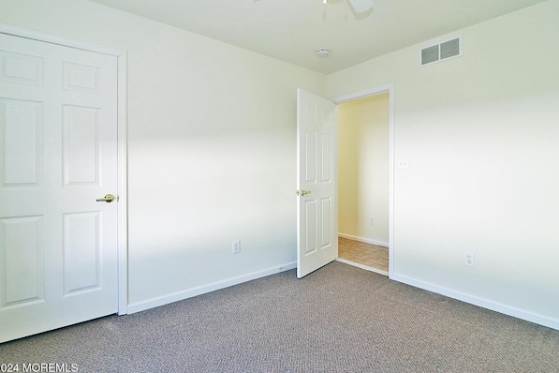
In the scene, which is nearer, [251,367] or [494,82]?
[251,367]

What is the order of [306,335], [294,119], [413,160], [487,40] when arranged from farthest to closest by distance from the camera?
1. [294,119]
2. [413,160]
3. [487,40]
4. [306,335]

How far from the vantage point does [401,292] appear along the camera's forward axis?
8.84 ft

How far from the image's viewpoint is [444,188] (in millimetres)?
2630

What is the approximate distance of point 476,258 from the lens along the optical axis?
2.44 m

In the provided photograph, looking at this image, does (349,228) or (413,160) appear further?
(349,228)

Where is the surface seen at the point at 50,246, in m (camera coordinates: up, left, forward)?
(-0.43, 1.65, 2.05)

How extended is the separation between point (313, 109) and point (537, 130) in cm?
198

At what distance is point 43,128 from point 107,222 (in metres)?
0.79

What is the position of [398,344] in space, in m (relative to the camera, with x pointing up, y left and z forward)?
(-1.05, -0.80, 1.87)

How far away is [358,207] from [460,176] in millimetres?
2374

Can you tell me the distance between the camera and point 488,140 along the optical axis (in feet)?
7.72

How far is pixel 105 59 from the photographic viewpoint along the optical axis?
2204 millimetres

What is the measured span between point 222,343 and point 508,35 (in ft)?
10.5

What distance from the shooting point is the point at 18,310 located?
197 cm

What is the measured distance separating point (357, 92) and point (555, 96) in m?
1.75

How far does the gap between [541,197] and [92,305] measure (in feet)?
11.6

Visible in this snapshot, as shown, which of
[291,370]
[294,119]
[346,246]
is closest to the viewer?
[291,370]

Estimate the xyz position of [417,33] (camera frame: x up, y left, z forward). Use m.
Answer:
(1.39, -1.26, 2.55)

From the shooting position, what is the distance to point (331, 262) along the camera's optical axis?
358 centimetres

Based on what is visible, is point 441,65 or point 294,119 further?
point 294,119

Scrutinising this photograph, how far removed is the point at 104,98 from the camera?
2.21 meters

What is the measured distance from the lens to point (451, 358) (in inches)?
67.9
